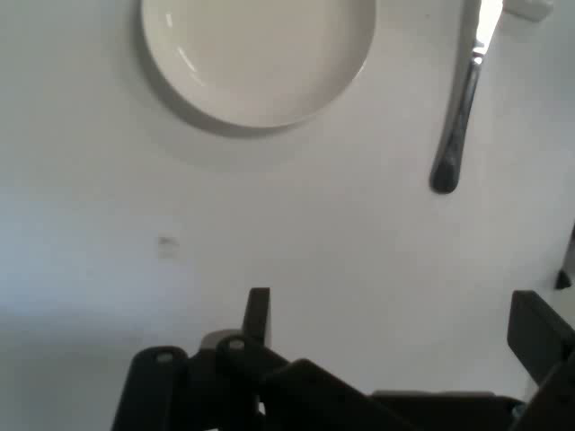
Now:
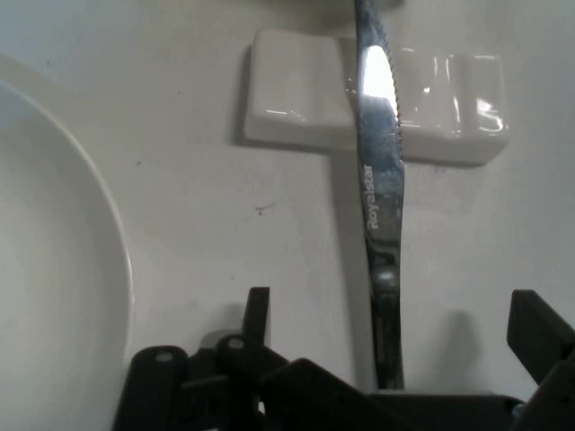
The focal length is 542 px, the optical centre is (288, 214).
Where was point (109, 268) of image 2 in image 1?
[356, 18]
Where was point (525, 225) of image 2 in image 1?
[541, 56]
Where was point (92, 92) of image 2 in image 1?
out of view
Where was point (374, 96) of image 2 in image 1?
out of view
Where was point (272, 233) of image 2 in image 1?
[422, 27]
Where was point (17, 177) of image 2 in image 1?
out of view
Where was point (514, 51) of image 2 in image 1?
out of view
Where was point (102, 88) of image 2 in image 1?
out of view
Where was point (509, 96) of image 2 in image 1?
out of view
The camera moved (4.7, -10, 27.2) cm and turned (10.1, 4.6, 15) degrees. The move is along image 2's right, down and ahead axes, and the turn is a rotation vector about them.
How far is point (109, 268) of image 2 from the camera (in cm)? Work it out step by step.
Match in image 1: (356, 18)
Lens distortion: small
Corrected for the turn = (356, 18) rotated by (-10.1, -4.6, -15) degrees = (272, 115)
Shift in x = 272 − 109 = 163 px
Pixels from centre = 272 − 288 = -16 px
Depth = (focal length × move right − pixels from centre × move ahead) / shift = (542 × 4.7 − (-16) × 27.2) / 163 = (2547.4 − (-435.2)) / 163 = 2982.6 / 163 = 18.3 cm
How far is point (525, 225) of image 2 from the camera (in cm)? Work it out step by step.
Match in image 1: (541, 56)
Lens distortion: small
Corrected for the turn = (541, 56) rotated by (-10.1, -4.6, -15) degrees = (447, 108)
Shift in y = 108 − 225 = -117 px
Pixels from centre = 108 − 214 = -106 px
Depth = (focal length × move down − pixels from centre × move ahead) / shift = (542 × (-10) − (-106) × 27.2) / (-117) = (-5420 − (-2883.2)) / (-117) = -2536.8 / (-117) = 21.7 cm
